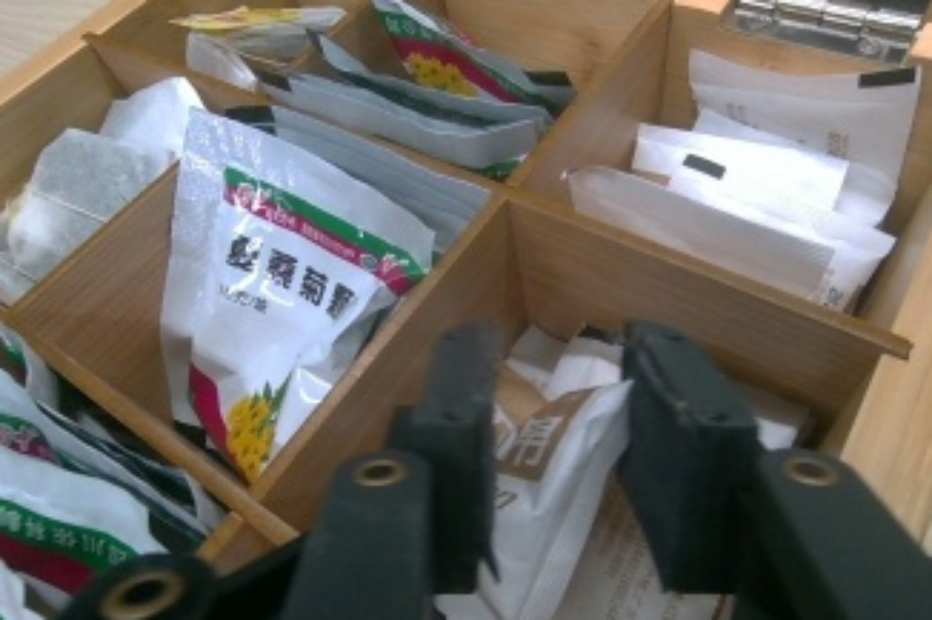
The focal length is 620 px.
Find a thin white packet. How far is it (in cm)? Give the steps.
Pixel: (716, 235)
Edges: (571, 179), (822, 273)
Apparent size = √((822 - 571)² + (273 - 179)²) = 268 px
Physical size ≈ 4.7 cm
Distance = focal length · physical size / apparent size = 620 · 4.7 / 268 = 10.9 cm
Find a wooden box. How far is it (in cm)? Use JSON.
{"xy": [547, 270], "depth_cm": 12.7}
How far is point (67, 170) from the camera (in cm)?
15.4
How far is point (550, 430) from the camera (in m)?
0.09
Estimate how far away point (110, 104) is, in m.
0.18
